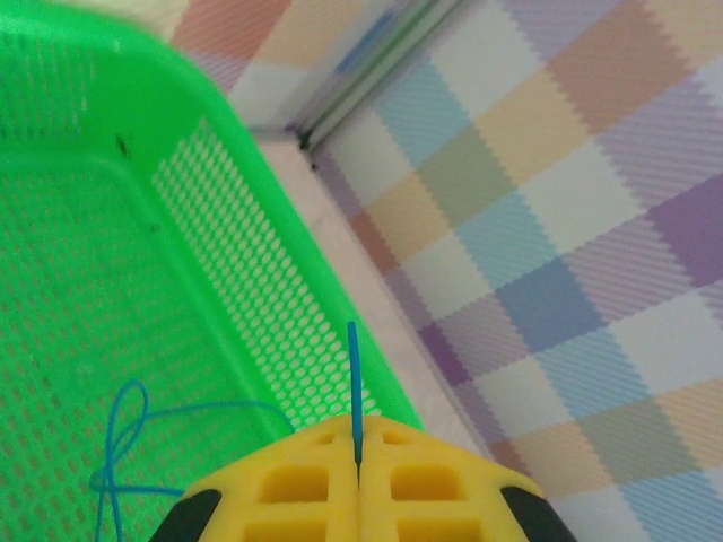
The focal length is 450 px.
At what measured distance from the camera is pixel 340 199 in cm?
60.4

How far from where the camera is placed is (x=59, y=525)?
0.215 m

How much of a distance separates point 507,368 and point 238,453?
14.22 inches

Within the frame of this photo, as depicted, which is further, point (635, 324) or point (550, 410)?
point (550, 410)

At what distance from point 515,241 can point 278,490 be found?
18.63 inches

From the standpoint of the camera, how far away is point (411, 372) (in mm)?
472

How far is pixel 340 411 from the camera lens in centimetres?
30.9

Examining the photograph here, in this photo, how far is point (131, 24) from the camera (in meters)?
0.287

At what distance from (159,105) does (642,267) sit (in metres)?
0.459

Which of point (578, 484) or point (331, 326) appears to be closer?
point (331, 326)

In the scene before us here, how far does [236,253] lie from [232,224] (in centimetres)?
2.1

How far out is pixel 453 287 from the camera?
1.812ft

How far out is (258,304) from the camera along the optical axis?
0.316m

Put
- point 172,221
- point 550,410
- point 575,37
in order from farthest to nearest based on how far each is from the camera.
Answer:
1. point 550,410
2. point 575,37
3. point 172,221

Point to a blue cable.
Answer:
(356, 384)

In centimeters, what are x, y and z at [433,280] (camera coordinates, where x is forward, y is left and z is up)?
(56.6, -9.9, -1.0)

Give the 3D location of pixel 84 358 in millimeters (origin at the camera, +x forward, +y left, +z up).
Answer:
(258, 159, -50)

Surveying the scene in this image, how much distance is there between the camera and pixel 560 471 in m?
0.538
